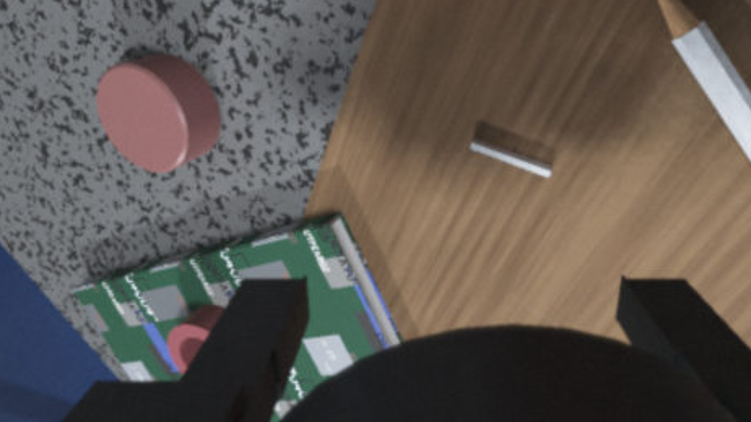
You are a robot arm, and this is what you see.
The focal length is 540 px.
Give the along-axis distance from the fingertip plane to the driver bit.
=> approx. 0.097 m
Sideways move to line up with the driver bit, please.
=> right: 0.026 m
Which way is the cylinder from the gripper, left or right?
=> left
Would the cylinder remain out ahead of the end effector after it moves 0.28 m forward? Answer yes or no.
=> no
To line the tool tip up with the cylinder, do you move up or down in the image?
=> up
